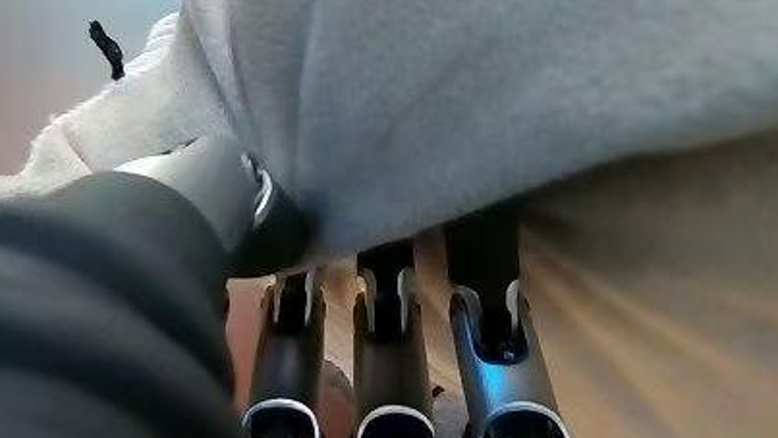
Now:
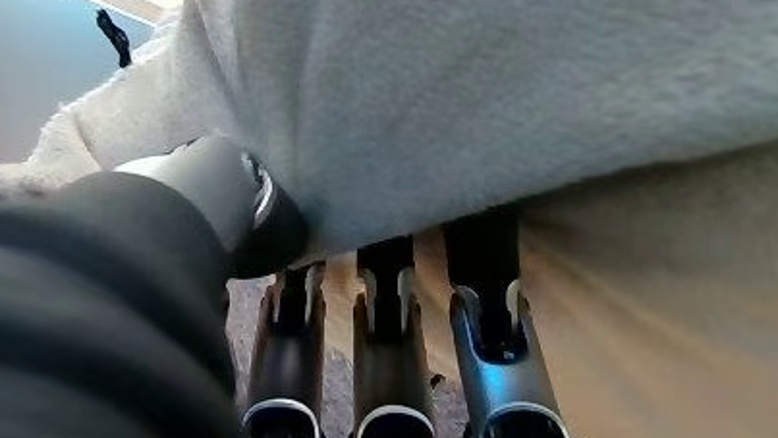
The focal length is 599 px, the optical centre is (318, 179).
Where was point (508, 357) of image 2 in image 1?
on the gripper
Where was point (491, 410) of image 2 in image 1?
on the gripper
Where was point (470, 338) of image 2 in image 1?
on the gripper
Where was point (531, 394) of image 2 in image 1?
on the gripper
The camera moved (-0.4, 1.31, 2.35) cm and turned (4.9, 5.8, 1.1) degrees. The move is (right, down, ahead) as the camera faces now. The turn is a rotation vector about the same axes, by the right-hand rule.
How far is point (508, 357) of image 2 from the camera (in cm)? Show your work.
Match in image 1: it moves with the camera, so can't triangulate
Depth by eye ≈ 10.3 cm
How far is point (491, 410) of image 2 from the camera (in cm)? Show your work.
Match in image 1: it moves with the camera, so can't triangulate
Depth by eye ≈ 9.7 cm
